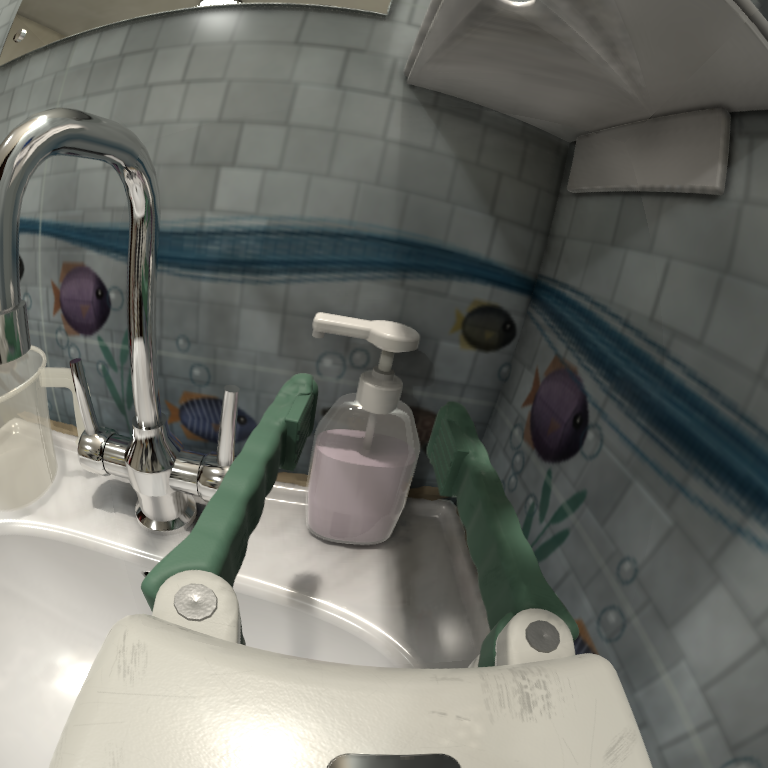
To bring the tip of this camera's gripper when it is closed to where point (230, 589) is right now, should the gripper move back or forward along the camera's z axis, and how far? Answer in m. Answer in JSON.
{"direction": "back", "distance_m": 0.115}

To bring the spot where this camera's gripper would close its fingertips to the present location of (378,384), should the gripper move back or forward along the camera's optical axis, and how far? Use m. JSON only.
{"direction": "forward", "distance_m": 0.041}

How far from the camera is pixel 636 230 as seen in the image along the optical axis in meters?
0.146

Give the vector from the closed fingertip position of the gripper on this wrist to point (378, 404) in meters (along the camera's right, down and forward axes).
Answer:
(0.001, -0.005, 0.044)

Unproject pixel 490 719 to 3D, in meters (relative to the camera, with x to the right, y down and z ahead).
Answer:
(0.017, 0.053, 0.037)

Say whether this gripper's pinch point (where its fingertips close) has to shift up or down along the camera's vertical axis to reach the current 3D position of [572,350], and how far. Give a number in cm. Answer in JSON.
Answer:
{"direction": "up", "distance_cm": 3.8}

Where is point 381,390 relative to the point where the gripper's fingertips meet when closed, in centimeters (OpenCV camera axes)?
(0.3, -1.4, 4.0)

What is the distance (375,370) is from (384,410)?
0.026m

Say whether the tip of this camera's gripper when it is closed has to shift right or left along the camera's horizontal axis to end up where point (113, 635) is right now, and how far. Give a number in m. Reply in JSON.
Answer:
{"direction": "left", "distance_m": 0.039}

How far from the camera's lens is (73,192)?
0.180 meters

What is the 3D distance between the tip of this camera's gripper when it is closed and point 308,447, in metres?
0.139

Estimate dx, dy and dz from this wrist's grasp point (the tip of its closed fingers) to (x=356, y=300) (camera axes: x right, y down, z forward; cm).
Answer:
(-1.5, -7.7, 7.1)

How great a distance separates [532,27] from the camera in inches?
3.38

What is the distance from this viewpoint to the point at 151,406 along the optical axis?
0.647 feet

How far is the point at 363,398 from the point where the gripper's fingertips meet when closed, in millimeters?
48

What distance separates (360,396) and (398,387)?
2.5cm

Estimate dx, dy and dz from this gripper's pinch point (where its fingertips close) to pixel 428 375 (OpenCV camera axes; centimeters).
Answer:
(3.9, -2.4, 10.1)

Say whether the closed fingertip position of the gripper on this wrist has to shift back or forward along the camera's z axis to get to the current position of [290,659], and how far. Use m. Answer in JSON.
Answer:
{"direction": "back", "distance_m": 0.131}

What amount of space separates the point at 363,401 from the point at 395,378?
26 millimetres

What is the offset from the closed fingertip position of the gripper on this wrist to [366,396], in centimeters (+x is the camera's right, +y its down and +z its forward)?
(-0.6, -1.0, 4.4)
